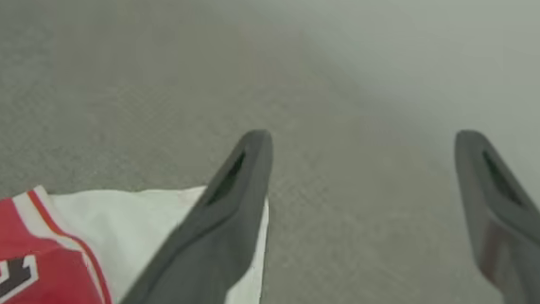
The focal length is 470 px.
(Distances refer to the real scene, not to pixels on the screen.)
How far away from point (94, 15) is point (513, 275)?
16.59 inches

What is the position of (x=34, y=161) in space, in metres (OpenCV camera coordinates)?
(-0.144, 0.005, 0.316)

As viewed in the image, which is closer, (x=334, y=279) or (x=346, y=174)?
(x=334, y=279)

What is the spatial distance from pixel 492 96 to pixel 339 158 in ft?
0.550

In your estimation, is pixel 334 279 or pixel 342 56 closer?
pixel 334 279

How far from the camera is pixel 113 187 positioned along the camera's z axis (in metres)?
0.314

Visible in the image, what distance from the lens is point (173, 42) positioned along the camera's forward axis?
424mm

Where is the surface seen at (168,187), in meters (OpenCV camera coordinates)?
(-0.065, 0.022, 0.323)

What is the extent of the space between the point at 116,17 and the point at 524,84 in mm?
369

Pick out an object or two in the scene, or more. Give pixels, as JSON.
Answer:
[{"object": "white sleeve", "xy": [133, 228]}]

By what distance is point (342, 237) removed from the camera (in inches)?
12.89

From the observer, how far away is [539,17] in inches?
13.48

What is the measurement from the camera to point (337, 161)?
0.372 meters

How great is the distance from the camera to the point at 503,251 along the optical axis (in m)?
0.076

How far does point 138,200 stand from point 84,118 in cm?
8.6

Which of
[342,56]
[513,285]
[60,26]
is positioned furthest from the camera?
[342,56]

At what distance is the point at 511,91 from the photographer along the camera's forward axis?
0.393 m

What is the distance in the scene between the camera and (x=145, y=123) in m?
0.353
